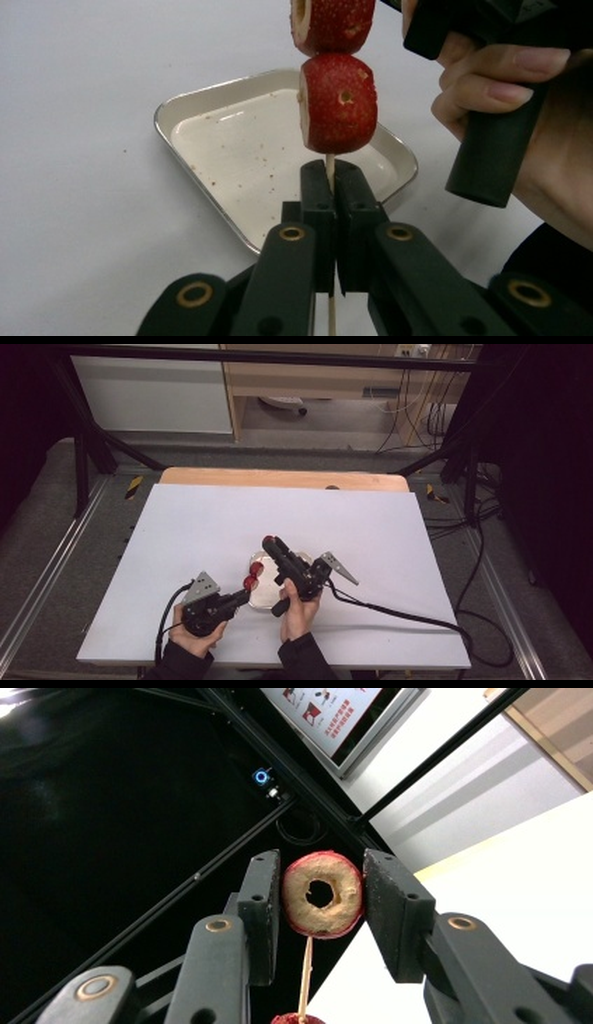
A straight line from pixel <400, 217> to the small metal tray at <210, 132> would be 14.9 cm long.
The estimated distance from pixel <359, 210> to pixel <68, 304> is 14.0 cm.
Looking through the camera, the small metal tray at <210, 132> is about 22.2 cm away.
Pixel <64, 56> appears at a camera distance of 25.0 cm.
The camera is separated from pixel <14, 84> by 21.7 cm.
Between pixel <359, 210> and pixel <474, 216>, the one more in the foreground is pixel <359, 210>.
